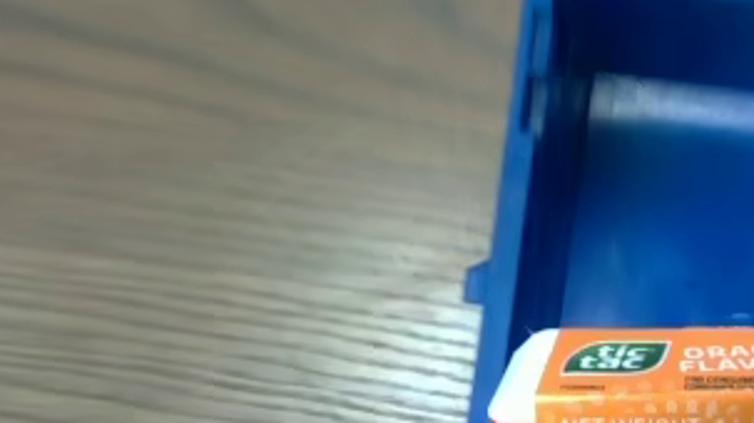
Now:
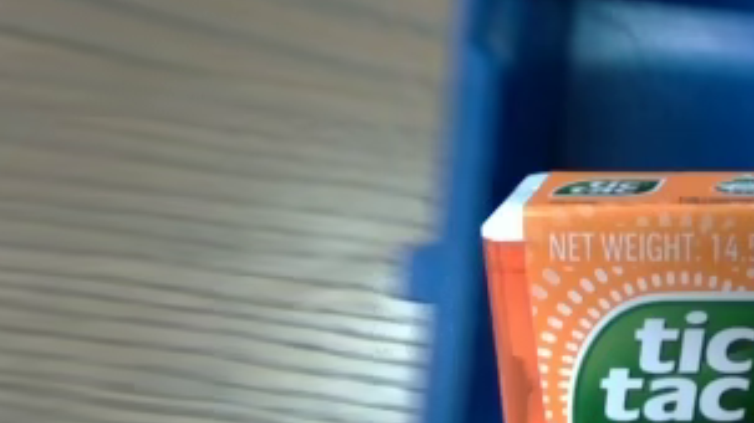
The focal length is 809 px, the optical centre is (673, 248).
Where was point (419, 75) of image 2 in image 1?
[470, 134]
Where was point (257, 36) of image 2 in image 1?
[346, 101]
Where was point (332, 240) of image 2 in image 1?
[399, 261]
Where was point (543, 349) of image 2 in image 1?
moved
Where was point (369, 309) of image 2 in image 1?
[427, 316]
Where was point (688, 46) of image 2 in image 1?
[681, 114]
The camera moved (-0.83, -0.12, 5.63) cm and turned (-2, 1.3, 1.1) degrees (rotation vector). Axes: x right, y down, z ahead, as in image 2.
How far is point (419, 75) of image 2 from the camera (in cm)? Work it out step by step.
Match in image 1: (470, 134)
Lens distortion: small
With the camera's turn undone = (470, 134) rotated by (2, -1.3, -1.1) degrees = (447, 108)
Shift in y = 108 - 75 = 33 px
Pixels from centre = 108 - 248 = -140 px
Depth = (focal length * move down - pixels from centre * move ahead) / shift = (809 * (-0.12) - (-140) * 5.63) / 33 = (-97.08 - (-788.2)) / 33 = 691.12 / 33 = 20.9 cm
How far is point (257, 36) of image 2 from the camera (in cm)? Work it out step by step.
Match in image 1: (346, 101)
Lens distortion: small
With the camera's turn undone = (346, 101) rotated by (2, -1.3, -1.1) degrees = (319, 77)
Shift in x = 319 - 257 = 62 px
Pixels from centre = 319 - 673 = -354 px
Depth = (focal length * move right - pixels from centre * move ahead) / shift = (809 * (-0.83) - (-354) * 5.63) / 62 = (-671.47 - (-1993.02)) / 62 = 1321.55 / 62 = 21.3 cm
